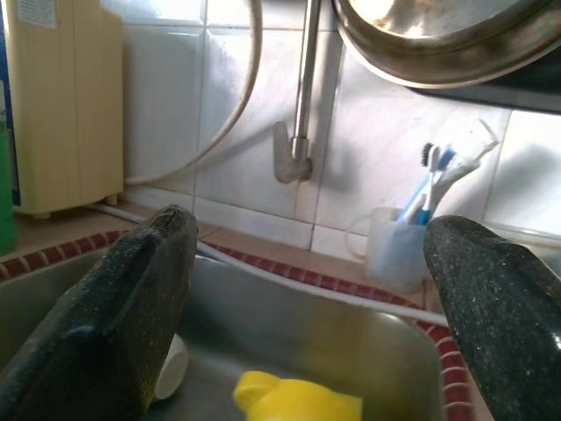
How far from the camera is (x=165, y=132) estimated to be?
53.0 cm

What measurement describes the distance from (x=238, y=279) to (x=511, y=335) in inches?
14.53

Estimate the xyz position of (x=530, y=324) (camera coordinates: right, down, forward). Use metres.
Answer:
(0.043, 0.020, 0.060)

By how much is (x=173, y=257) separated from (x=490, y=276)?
0.223 feet

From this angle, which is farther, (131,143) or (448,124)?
(131,143)

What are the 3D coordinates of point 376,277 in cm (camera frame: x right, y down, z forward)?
(10.5, 7.8, 38.7)

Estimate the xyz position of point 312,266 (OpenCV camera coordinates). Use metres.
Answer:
(0.039, 0.072, 0.427)

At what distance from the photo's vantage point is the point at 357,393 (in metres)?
0.380

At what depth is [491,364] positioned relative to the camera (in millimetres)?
71

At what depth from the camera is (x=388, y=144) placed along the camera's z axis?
0.417 meters

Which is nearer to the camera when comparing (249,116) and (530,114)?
(530,114)

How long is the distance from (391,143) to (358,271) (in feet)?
0.516

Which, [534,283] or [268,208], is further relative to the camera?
[268,208]

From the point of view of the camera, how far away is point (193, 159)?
0.500 metres

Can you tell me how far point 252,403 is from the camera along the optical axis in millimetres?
311

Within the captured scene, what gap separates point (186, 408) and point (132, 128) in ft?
1.316

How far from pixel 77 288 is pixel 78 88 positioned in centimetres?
46.7

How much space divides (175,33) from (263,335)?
1.398ft

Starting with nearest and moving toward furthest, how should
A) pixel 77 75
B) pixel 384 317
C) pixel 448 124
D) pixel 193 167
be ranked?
pixel 384 317 → pixel 448 124 → pixel 77 75 → pixel 193 167

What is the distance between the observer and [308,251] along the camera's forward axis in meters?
0.472

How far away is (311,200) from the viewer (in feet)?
1.527

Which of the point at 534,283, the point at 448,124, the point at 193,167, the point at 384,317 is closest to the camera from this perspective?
the point at 534,283

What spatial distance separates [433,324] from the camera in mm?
328
